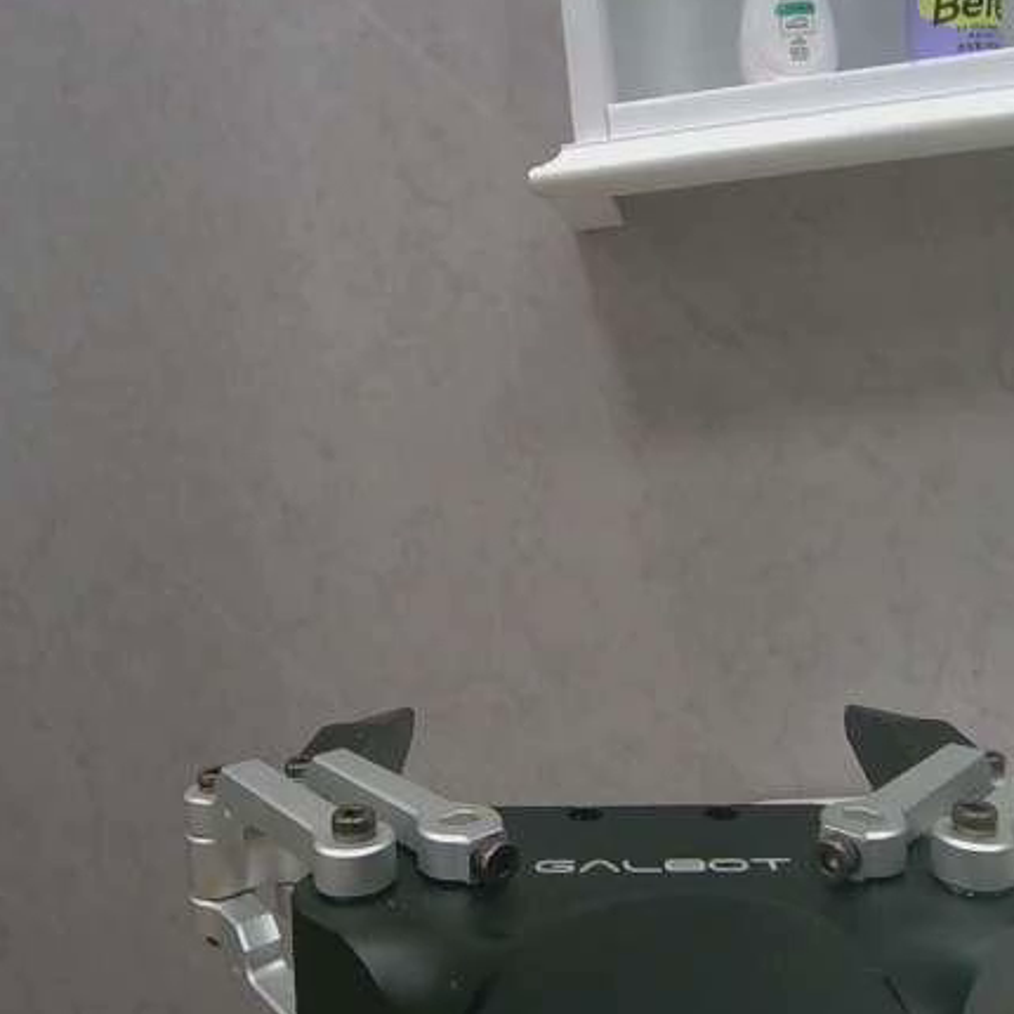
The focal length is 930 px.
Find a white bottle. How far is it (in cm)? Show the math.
Position in the image: (786, 41)
Endpoints: (743, 8), (828, 8)
Size in pixels = 828 - 743 = 85 px
Real size: about 4.1 cm
Distance from the camera = focal length * real size / size in pixels = 930 * 4.1 / 85 = 44.9 cm
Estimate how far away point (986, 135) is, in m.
0.384
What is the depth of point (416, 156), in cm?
55.5
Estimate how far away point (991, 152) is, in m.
0.478
